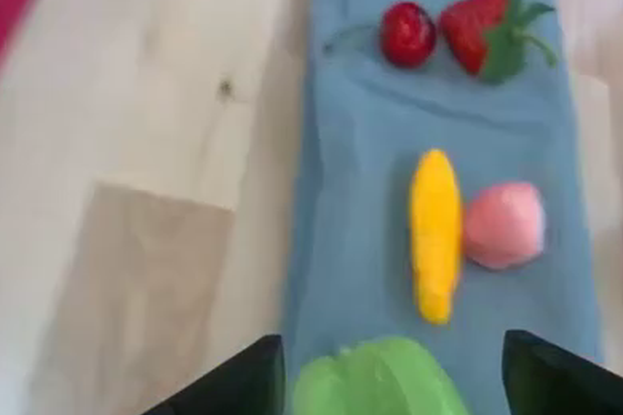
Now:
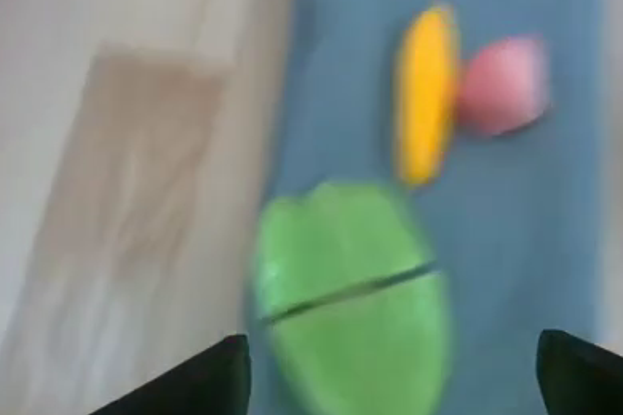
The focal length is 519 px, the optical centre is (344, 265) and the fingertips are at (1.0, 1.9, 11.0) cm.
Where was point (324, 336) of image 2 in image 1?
out of view
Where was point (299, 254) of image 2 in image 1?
out of view
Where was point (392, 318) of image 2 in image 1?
out of view
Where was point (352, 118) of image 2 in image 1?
[367, 260]
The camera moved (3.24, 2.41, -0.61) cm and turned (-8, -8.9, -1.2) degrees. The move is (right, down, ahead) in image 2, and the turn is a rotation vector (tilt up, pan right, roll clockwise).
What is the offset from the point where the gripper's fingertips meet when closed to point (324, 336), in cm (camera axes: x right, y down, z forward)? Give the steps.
In image 1: out of view, so can't triangulate
Estimated depth ~ 13.7 cm
Right of the camera = (x - centre x) * depth / focal length = (324 - 344) * 13.7 / 519 = -0.5 cm
Down from the camera = (y - centre y) * depth / focal length = (336 - 265) * 13.7 / 519 = 1.9 cm
Offset = (right, down, depth) - fingertips = (-0.5, 1.9, 13.7) - (1.0, 1.9, 11.0) = (-1.5, 0.0, 2.7) cm
Between the fingers? no
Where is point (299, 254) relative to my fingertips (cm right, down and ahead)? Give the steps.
In image 1: out of view, so can't triangulate
Estimated depth ~ 14.1 cm
Right of the camera = (x - centre x) * depth / focal length = (299 - 344) * 14.1 / 519 = -1.2 cm
Down from the camera = (y - centre y) * depth / focal length = (254 - 265) * 14.1 / 519 = -0.3 cm
Offset = (right, down, depth) - fingertips = (-1.2, -0.3, 14.1) - (1.0, 1.9, 11.0) = (-2.2, -2.2, 3.1) cm
Between the fingers? no
